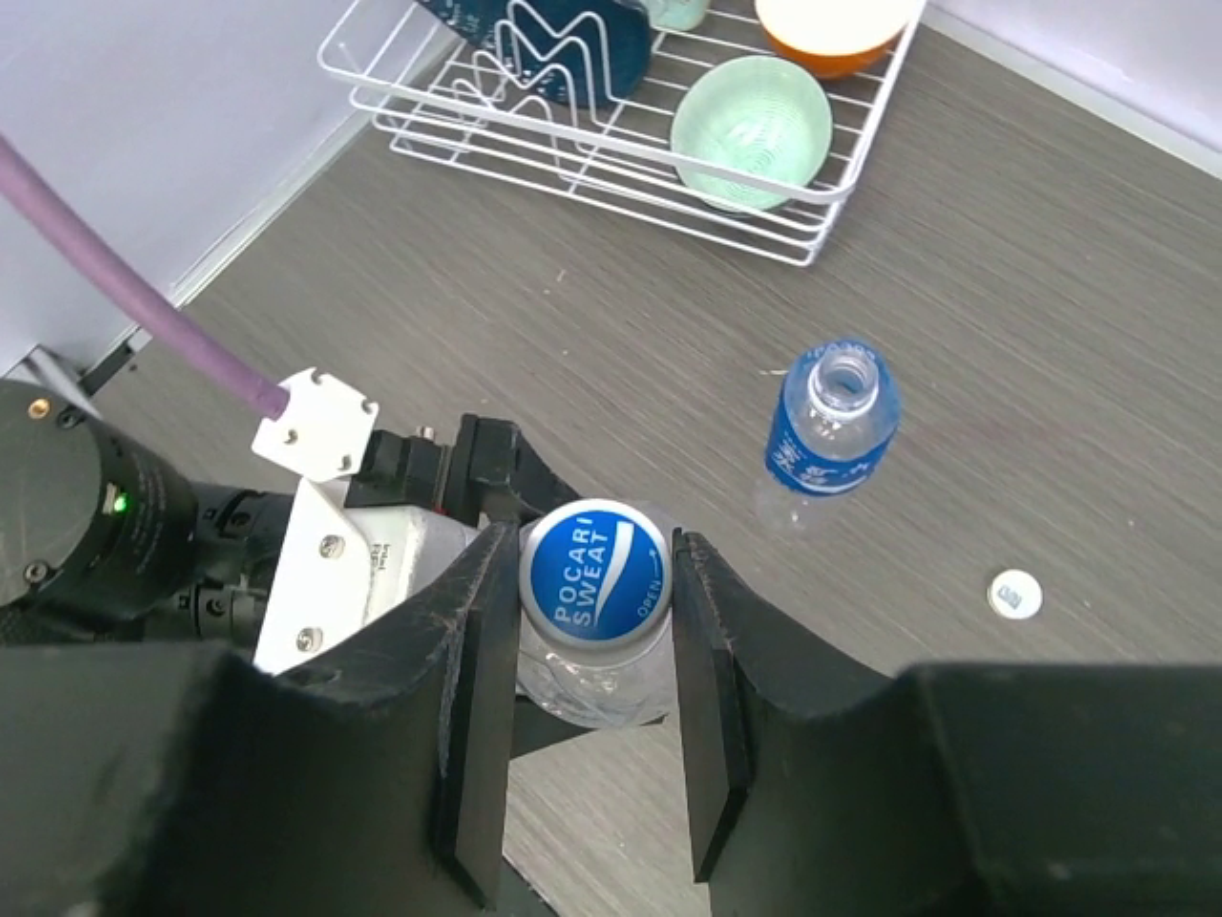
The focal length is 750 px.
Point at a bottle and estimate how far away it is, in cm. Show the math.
Position in the image: (837, 409)
Edge pixels: (773, 426), (882, 453)
Size in the image = √((882 - 773)² + (453 - 426)²) = 112 px
Physical size ≈ 5.4 cm
Depth = focal length · physical size / size in the image = 750 · 5.4 / 112 = 36.2 cm
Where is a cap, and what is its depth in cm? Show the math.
Position in the image: (596, 554)
Edge pixels: (595, 499), (595, 656)
Size in the image = 656 - 499 = 157 px
Physical size ≈ 2.8 cm
Depth = focal length · physical size / size in the image = 750 · 2.8 / 157 = 13.4 cm
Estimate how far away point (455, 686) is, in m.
0.082
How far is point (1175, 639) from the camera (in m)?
0.467
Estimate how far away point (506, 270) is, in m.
0.606
